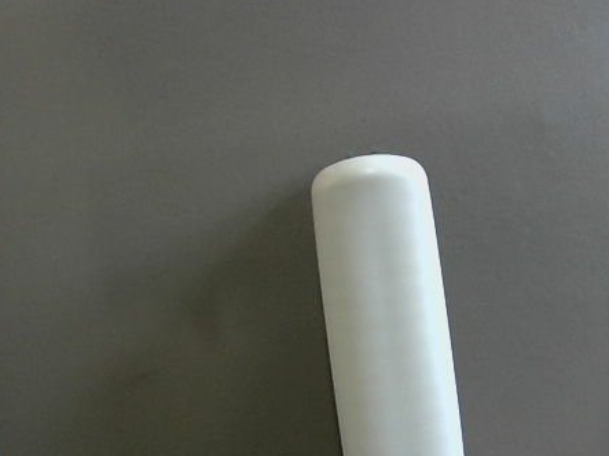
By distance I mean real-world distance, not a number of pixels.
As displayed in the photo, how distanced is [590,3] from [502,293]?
12.6 centimetres

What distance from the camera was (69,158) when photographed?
10.77 inches

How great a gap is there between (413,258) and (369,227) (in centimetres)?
1.8

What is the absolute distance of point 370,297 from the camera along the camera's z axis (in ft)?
0.67

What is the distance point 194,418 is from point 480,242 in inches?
5.51

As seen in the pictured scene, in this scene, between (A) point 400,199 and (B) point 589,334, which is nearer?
(A) point 400,199

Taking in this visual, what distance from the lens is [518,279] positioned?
0.850 feet

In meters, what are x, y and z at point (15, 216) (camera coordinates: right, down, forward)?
(-0.121, -0.005, 0.275)

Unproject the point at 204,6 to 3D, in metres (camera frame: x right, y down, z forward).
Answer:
(-0.042, -0.093, 0.269)

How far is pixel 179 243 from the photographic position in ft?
0.89

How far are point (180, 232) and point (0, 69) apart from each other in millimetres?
103

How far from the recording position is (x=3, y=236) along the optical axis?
0.28 m

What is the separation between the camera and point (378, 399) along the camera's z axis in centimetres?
20.3

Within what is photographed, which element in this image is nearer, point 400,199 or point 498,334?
point 400,199

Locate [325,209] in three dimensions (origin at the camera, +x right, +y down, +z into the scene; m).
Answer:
(0.007, -0.006, 0.208)

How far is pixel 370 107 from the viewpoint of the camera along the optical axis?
10.37 inches

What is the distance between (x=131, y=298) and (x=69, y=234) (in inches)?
1.48

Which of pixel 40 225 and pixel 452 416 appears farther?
pixel 40 225

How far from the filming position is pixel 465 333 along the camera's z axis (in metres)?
0.26

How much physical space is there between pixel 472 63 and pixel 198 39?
115 mm

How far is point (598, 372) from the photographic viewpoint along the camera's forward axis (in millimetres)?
257
